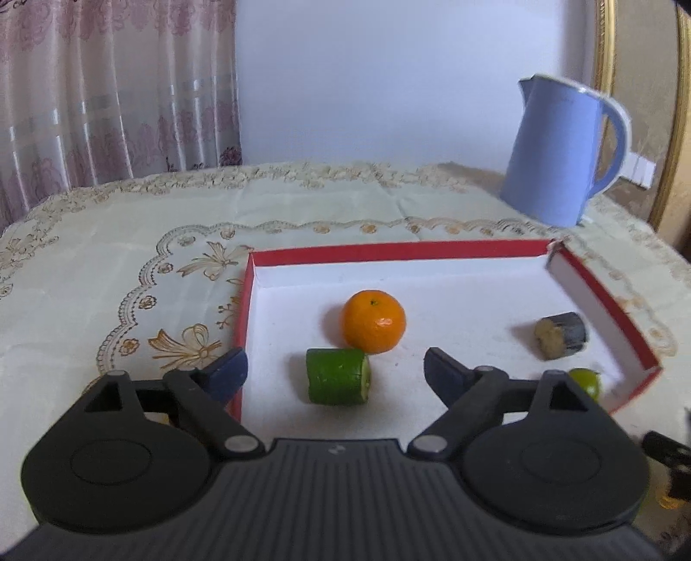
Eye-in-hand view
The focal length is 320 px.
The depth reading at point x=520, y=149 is 42.1 cm.
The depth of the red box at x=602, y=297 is 23.0 cm.
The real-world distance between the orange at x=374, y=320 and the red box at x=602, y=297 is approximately 23.5 cm.
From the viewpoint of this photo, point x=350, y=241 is 33.5 cm away.
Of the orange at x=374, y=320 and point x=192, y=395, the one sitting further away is the orange at x=374, y=320.
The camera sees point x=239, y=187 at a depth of 44.5 cm.
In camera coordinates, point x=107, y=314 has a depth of 22.7 cm.
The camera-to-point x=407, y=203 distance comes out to 42.7 cm.
